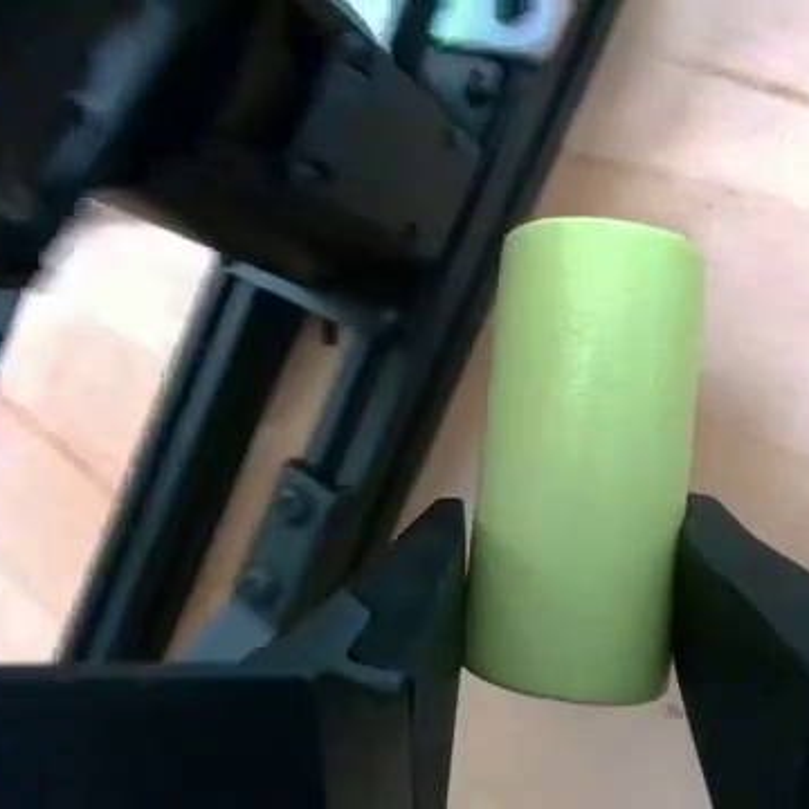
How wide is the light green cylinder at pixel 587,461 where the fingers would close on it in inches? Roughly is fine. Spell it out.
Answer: one inch
